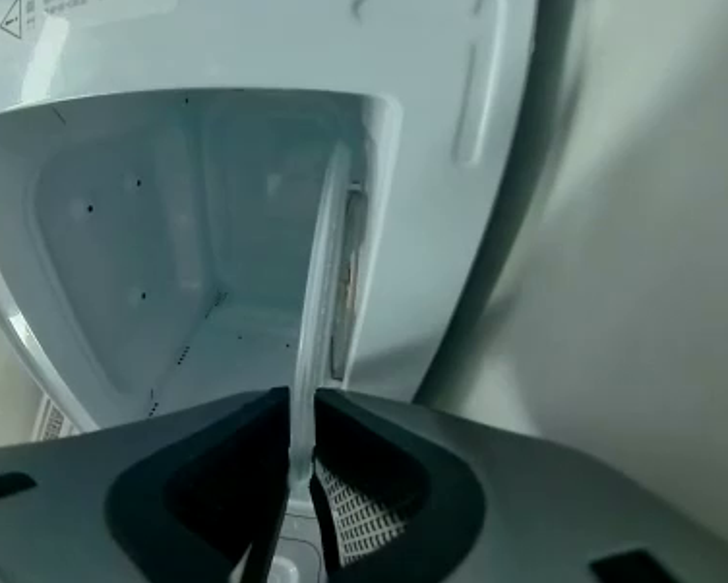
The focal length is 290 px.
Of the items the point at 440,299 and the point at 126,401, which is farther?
the point at 126,401

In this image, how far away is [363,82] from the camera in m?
0.05

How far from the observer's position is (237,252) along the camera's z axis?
1.170 feet

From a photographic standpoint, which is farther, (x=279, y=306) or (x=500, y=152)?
(x=279, y=306)

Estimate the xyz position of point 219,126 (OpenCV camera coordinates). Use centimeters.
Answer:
(-15.1, -17.9, 25.7)

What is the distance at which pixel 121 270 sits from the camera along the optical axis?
0.20 meters

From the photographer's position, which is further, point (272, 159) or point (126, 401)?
point (272, 159)

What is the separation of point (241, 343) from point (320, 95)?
1.004 ft

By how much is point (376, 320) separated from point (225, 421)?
54 mm

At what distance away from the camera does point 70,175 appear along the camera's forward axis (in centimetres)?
11.6

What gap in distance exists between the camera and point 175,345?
28.6 cm

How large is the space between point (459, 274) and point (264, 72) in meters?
0.07

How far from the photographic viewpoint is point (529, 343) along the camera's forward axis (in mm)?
87

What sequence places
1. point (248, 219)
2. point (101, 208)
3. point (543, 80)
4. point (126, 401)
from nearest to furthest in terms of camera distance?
point (543, 80) < point (101, 208) < point (126, 401) < point (248, 219)

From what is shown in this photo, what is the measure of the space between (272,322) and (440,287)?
13.56 inches

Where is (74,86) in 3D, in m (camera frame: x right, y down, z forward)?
(-0.074, -0.053, 0.041)

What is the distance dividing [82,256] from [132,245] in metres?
0.07

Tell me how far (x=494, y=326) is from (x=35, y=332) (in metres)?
0.22

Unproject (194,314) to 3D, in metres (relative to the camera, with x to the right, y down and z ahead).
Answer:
(-0.212, 0.034, 0.329)

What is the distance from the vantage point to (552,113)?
0.225 ft

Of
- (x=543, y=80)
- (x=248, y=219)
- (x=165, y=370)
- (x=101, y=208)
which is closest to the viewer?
(x=543, y=80)

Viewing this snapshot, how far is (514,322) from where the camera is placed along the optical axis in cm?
9.4

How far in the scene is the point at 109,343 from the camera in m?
0.18
